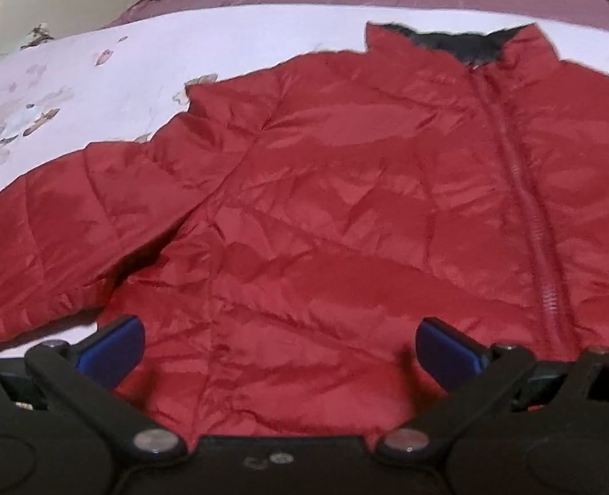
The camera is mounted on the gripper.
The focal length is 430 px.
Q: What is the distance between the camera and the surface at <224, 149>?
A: 26.4 cm.
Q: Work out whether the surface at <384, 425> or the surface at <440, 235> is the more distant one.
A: The surface at <440, 235>.
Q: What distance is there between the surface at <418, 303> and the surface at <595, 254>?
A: 10.4 cm.
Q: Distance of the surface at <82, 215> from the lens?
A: 23.5 cm.
